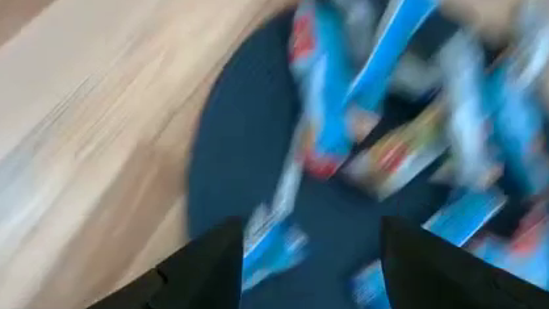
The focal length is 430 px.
What's the straight distance from the dark round mat located at (248,158) over to the light wood counter located at (12,118)? I need it in inches. Just the number.
5.4
In terms of distance to the camera, which is greater: the light wood counter located at (12,118) or the dark round mat located at (248,158)?
dark round mat
Which one is more in the foreground, the spot at (113,67) or the spot at (543,96)?
spot at (113,67)
Of the two, the spot at (327,155) and the spot at (91,245), which one is farther back?
spot at (327,155)
Where along the depth axis is the spot at (206,171), counting from the camera? I need it in inches. Just the number.
10.3
Depth-wise, which is further back, the spot at (336,113) or the spot at (42,220)?
spot at (336,113)
